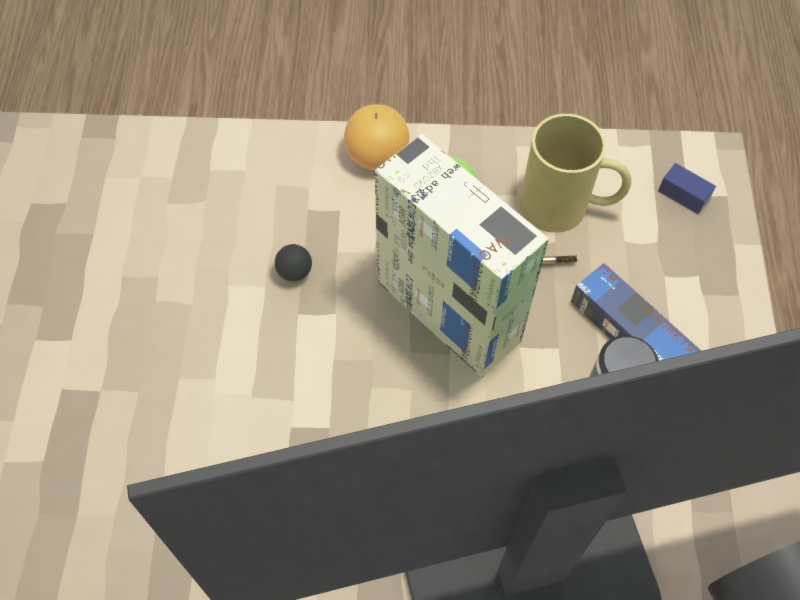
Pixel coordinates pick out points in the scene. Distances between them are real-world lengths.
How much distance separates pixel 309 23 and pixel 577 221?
61.56 inches

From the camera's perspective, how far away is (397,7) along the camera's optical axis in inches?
97.13

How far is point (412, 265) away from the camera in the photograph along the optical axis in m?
0.933

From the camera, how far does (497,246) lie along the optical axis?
0.820m

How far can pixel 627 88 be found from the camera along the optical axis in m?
2.346

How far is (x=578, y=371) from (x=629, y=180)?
20.6 cm

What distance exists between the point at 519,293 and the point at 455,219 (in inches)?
3.79

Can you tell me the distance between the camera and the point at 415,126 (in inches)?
44.76

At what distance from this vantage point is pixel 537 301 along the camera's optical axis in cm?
102.7

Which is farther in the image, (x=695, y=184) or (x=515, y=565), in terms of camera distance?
(x=695, y=184)

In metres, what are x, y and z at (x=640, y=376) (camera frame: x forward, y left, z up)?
(0.534, -0.133, -0.042)

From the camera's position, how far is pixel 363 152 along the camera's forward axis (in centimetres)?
106.0

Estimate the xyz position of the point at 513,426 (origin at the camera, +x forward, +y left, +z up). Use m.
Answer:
(0.550, -0.065, -0.072)

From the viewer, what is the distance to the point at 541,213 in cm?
104.4

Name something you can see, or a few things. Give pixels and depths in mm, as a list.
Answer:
- box (455, 253): 841 mm
- ball (293, 262): 1005 mm

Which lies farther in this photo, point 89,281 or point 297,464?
point 89,281

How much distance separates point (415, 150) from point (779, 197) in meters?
1.580

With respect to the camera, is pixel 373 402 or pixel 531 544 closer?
pixel 531 544
